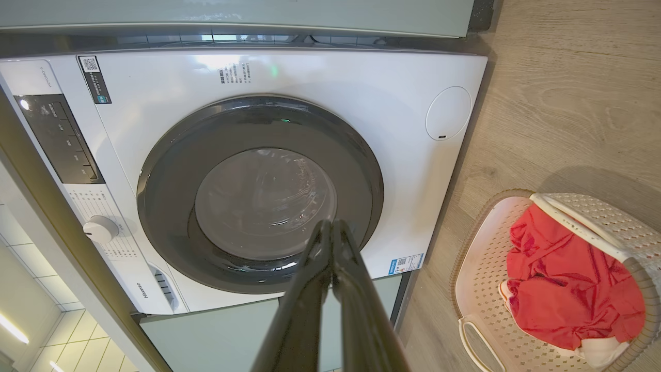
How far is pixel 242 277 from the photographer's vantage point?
0.608m

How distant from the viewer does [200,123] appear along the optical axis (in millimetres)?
401

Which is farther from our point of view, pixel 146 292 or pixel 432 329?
pixel 432 329

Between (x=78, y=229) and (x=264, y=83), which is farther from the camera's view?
(x=78, y=229)

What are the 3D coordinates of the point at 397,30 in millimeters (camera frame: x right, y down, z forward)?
(124, -275, 450)

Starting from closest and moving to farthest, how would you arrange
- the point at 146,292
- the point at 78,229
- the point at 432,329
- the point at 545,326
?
the point at 545,326 < the point at 78,229 < the point at 146,292 < the point at 432,329

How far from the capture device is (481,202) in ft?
1.931

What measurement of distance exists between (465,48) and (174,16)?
533 millimetres

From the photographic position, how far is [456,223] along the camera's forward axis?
67.5cm

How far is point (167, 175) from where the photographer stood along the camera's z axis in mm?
441

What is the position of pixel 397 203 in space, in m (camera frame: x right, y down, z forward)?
(0.171, 0.047, 0.634)

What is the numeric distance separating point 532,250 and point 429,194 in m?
0.268

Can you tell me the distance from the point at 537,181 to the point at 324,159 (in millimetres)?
396

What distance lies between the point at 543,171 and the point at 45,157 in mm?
873

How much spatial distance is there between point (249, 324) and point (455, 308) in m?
0.573

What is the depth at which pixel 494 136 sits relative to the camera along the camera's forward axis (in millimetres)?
537

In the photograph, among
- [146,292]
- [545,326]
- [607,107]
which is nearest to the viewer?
[607,107]

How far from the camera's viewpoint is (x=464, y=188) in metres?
0.637

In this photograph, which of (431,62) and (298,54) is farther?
(431,62)

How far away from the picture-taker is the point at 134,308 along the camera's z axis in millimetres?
625

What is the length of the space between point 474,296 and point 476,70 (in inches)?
17.68

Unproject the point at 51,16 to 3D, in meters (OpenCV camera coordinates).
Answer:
(-0.393, -0.238, 0.334)

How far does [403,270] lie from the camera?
0.794 m
